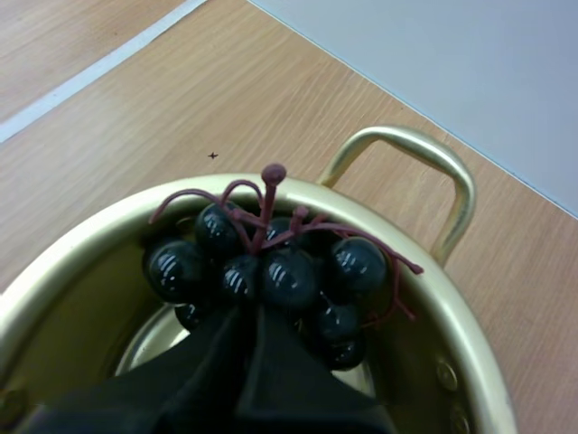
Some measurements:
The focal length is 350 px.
The span of one of the grapes from edge to edge is 1.7 centimetres.
The camera is separated from the pot by 11.5 centimetres.
The grapes sit 10.2 centimetres from the camera.
